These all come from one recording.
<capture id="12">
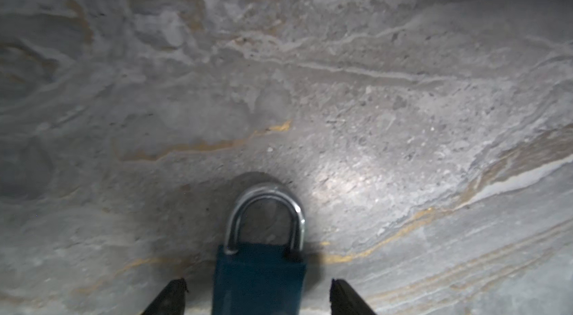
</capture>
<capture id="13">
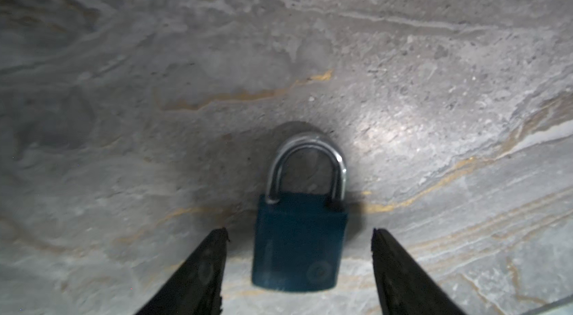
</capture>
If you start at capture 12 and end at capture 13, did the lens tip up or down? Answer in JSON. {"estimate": "down"}
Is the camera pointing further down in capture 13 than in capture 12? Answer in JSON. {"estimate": "yes"}
